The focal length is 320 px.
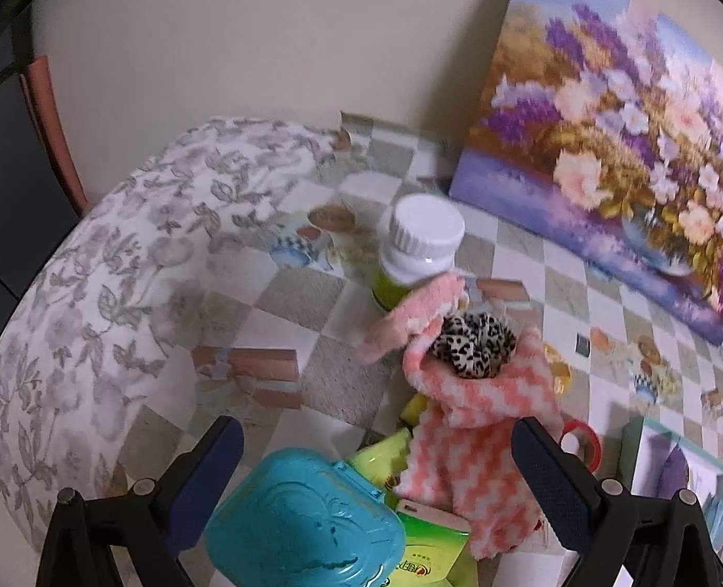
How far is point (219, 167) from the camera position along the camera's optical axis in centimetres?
40.2

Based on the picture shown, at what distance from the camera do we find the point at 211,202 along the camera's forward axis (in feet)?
1.166

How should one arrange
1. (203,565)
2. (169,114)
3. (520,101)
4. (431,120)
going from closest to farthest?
(203,565) → (520,101) → (431,120) → (169,114)

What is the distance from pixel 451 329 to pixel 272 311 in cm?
15.2

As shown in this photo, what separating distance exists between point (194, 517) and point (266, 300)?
0.744 ft

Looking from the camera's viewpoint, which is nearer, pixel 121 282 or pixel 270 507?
pixel 270 507

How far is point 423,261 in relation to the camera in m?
0.211

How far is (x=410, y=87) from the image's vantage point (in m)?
0.397

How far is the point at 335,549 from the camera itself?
0.104 meters

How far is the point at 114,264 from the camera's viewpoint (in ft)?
0.963

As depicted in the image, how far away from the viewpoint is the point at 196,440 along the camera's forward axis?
201 millimetres

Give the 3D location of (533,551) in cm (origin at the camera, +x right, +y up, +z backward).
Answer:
(13.7, -20.1, -16.2)

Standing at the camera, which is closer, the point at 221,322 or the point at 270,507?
the point at 270,507

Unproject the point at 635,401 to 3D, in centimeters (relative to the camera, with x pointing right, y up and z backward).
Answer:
(30.5, -11.0, -24.1)

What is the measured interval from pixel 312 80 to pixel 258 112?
12.9 cm

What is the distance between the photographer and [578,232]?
13.45 inches

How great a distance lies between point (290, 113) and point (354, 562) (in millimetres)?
593
